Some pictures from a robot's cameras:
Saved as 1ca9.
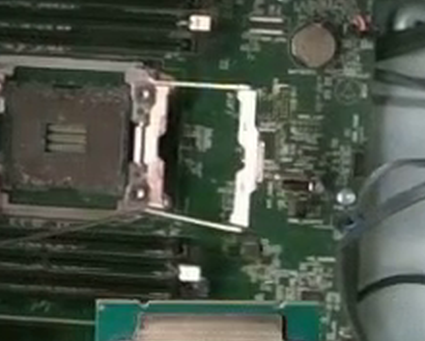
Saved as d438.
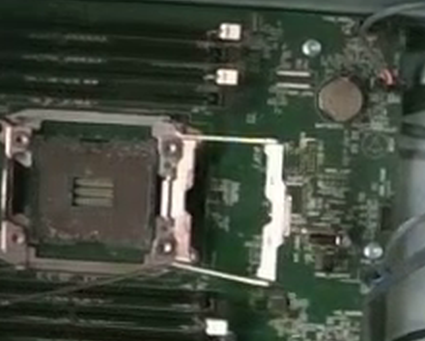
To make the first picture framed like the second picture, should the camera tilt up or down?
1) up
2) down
1
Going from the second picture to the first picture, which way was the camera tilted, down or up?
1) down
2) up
1
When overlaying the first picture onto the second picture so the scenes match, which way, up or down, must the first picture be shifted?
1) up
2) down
2
